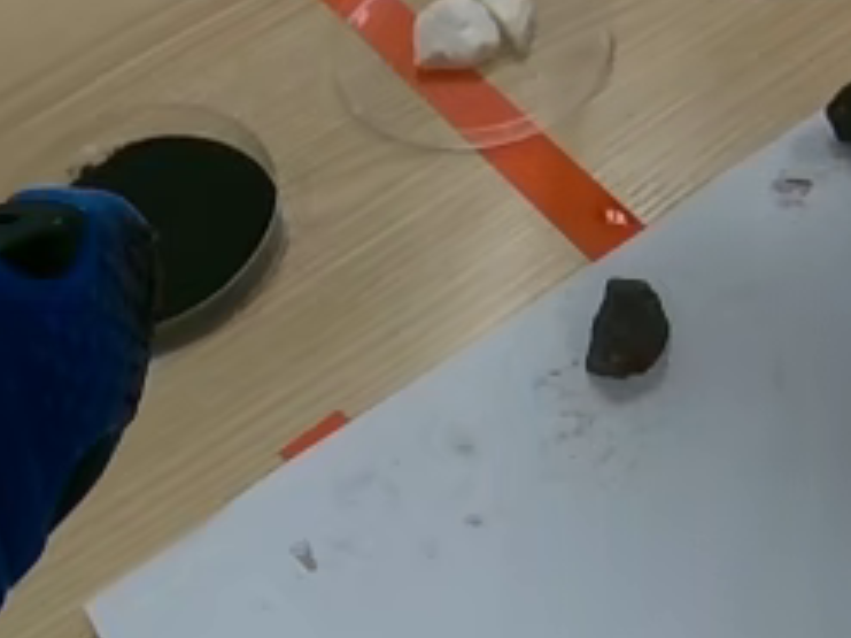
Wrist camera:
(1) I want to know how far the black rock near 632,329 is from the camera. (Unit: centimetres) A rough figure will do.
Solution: The camera is 36 centimeters from the black rock near 632,329.
